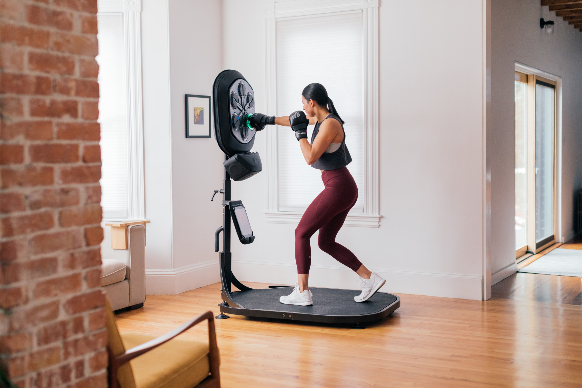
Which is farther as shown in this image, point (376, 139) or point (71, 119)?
point (376, 139)

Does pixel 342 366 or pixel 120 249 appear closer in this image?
pixel 342 366

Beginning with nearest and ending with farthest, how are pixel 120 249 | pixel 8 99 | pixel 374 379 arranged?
pixel 8 99
pixel 374 379
pixel 120 249

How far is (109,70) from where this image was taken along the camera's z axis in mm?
4773

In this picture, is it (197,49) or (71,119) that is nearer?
(71,119)

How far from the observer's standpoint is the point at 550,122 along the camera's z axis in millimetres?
7156

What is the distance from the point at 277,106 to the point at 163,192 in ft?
4.49

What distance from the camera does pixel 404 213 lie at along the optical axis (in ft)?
15.2

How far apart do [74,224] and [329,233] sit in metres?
2.62

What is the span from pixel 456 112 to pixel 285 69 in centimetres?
167

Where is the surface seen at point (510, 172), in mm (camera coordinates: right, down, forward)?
(2272, -219, 5391)

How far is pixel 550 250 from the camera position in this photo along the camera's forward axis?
6.73 metres

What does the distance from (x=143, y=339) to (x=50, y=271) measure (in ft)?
3.01

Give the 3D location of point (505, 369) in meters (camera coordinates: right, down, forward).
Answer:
(1.16, 0.95, 2.83)

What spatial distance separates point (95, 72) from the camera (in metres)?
1.58

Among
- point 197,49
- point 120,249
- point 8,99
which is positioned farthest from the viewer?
point 197,49

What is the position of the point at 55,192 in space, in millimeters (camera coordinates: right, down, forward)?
(-666, -5, 1475)

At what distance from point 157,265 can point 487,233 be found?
115 inches

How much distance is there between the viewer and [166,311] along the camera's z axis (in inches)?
164

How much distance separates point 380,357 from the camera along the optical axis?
10.0ft

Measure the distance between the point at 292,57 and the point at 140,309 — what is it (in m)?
2.69

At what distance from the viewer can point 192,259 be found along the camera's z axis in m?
4.96

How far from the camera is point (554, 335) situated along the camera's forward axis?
3.39m
